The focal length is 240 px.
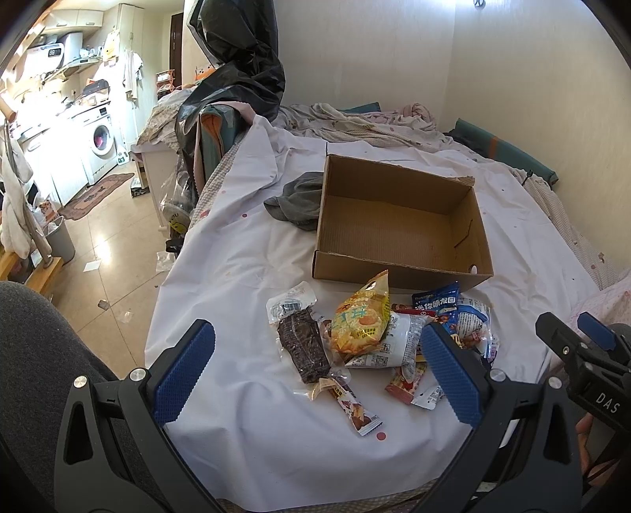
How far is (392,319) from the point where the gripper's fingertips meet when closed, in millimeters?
162

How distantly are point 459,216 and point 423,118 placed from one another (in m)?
1.388

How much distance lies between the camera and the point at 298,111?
129.5cm

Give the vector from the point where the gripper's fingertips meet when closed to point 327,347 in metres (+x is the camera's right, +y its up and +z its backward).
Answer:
(0.013, -0.082, -0.156)

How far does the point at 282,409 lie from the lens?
0.211 metres

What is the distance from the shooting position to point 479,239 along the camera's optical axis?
1.152ft

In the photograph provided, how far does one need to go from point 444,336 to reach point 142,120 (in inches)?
146.35

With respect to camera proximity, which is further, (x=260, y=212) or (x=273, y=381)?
(x=260, y=212)

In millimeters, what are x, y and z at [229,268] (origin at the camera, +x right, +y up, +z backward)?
(-143, -25, -382)

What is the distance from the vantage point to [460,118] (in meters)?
1.435

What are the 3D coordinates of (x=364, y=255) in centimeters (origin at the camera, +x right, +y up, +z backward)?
(8.3, -0.4, -41.4)

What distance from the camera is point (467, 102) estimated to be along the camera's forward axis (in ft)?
4.347

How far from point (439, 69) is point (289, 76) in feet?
4.029

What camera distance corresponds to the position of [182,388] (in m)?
0.070

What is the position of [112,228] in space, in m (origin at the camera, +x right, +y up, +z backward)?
(-1.333, 0.159, -1.168)

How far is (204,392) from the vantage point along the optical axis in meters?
0.202

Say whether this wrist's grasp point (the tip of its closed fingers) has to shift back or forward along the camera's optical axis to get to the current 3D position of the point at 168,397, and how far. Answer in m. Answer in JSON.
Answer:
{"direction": "back", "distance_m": 0.070}

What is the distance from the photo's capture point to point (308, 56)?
4.319 feet

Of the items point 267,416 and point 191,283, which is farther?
point 191,283

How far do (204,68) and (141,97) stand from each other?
2.117 metres

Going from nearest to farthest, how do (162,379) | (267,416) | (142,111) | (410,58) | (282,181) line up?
(162,379) < (267,416) < (282,181) < (410,58) < (142,111)

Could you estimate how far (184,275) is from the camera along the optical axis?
0.356m

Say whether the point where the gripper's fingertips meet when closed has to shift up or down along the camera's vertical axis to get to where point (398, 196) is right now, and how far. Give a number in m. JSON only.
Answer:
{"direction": "up", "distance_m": 0.145}

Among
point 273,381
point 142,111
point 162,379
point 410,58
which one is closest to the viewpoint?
point 162,379

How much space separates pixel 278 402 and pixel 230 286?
0.186 metres

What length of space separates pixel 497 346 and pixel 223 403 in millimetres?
373
